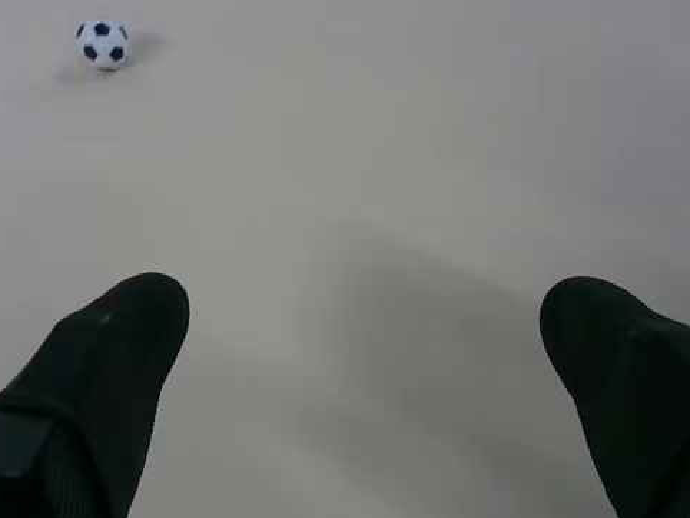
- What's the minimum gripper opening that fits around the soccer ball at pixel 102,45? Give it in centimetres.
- 2.6cm
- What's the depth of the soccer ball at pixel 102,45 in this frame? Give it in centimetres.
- 27.7cm
